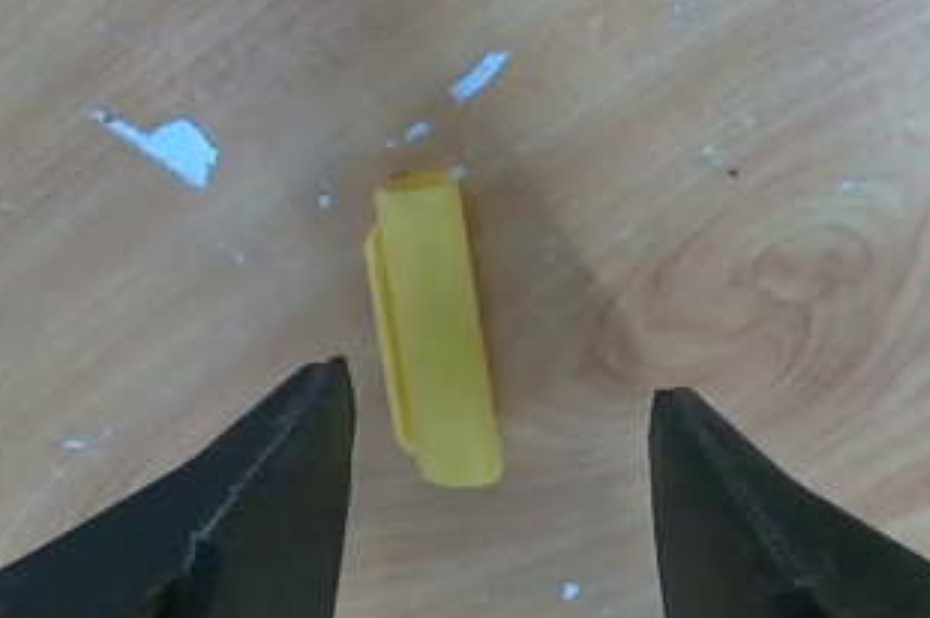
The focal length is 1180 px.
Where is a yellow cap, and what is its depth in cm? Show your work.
Location: (439, 400)
Opposite edges: (405, 175), (454, 483)
Apparent size = √((454 − 405)² + (483 − 175)²) = 312 px
True size ≈ 4.4 cm
Distance = focal length × true size / apparent size = 1180 × 4.4 / 312 = 16.6 cm
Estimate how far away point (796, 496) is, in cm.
10.3
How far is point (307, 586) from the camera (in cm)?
12.1
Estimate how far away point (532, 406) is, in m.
0.166
